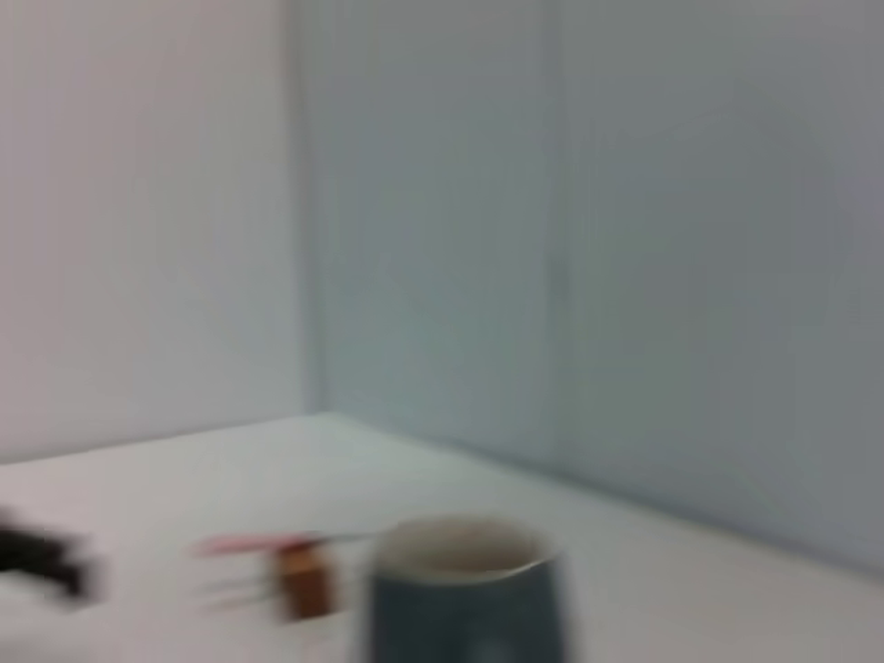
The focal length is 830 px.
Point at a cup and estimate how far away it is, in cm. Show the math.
Pixel: (463, 601)
Edges: (370, 588), (560, 588)
Size in pixels = 560 - 370 = 190 px
Actual size: about 7.3 cm
Depth = focal length * actual size / size in pixels = 830 * 7.3 / 190 = 31.9 cm
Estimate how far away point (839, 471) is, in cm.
53.1
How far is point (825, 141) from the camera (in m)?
0.508
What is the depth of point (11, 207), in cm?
80.9
